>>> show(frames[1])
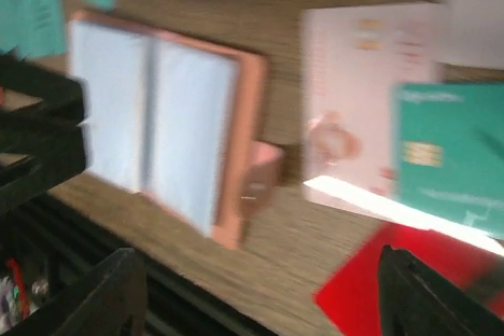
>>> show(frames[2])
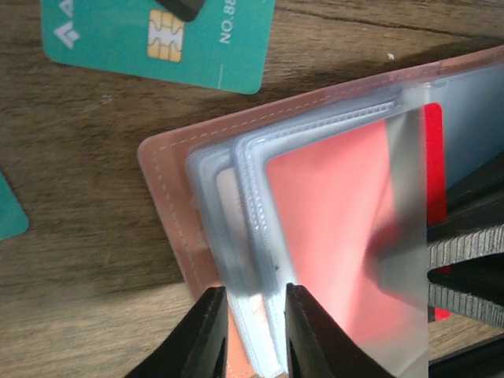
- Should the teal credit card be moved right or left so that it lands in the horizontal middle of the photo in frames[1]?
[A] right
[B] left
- [B]
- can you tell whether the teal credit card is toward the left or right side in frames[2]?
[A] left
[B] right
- [A]
